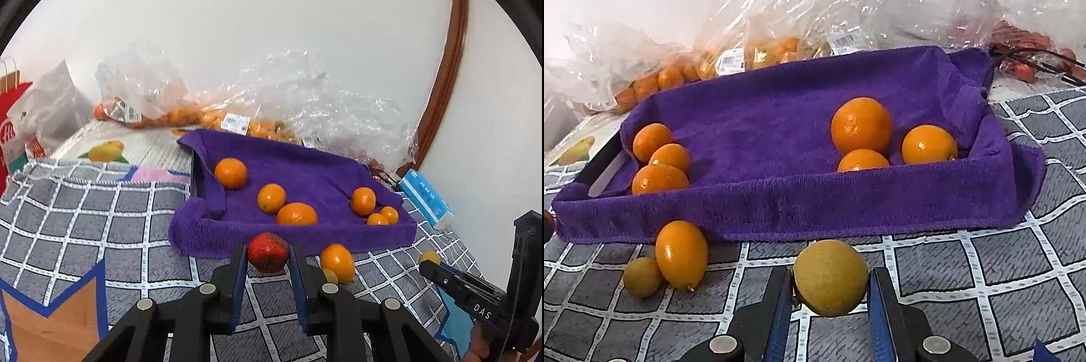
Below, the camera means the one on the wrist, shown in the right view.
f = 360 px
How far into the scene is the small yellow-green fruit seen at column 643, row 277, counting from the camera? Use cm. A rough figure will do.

~18 cm.

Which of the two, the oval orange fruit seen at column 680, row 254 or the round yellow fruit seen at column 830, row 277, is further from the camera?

The oval orange fruit.

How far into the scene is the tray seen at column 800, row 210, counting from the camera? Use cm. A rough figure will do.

~19 cm.

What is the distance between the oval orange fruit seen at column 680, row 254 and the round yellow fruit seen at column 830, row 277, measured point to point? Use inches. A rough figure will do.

~4 in.

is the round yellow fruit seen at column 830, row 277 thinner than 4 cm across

Yes.

